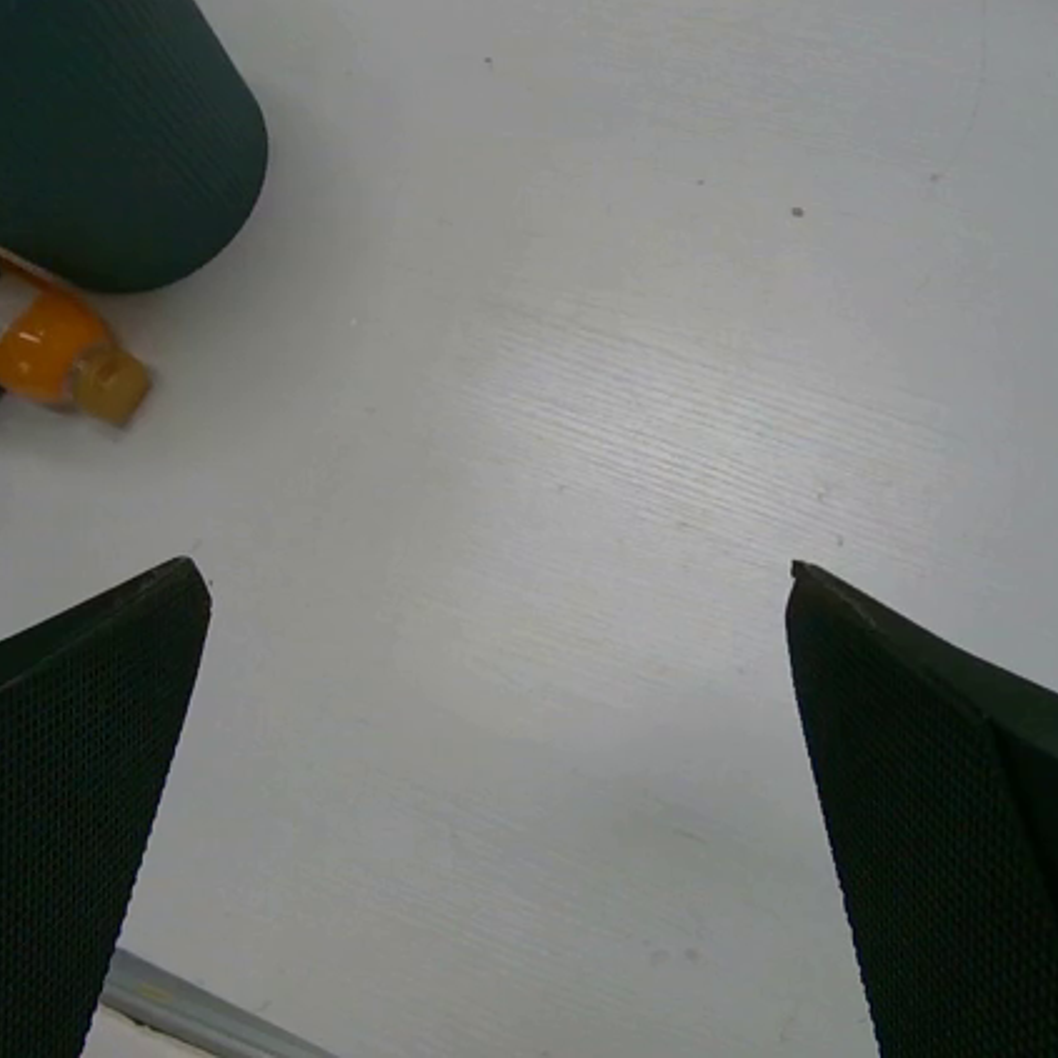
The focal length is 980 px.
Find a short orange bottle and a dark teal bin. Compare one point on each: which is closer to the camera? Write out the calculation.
Short orange bottle: pixel (18, 326), depth: about 53.7 cm
Dark teal bin: pixel (51, 96), depth: about 41.2 cm
Comparison: 41.2 < 53.7
Answer: dark teal bin
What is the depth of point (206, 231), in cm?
56.2
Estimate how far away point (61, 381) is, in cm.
54.4
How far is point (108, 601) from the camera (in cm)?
12.5
